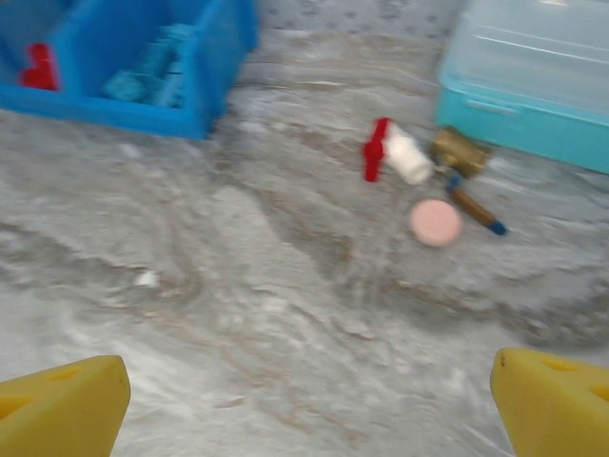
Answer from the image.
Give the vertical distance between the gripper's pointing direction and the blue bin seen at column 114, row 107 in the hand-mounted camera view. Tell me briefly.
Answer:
Looks like 19mm up.
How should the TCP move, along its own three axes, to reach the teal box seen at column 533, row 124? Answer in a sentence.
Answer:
Shift 232mm to the right, 9mm up and 314mm forward.
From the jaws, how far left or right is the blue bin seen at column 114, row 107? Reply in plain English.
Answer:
For the blue bin seen at column 114, row 107: 214mm to the left.
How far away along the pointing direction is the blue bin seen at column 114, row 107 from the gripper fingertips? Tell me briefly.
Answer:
Around 363mm forward.
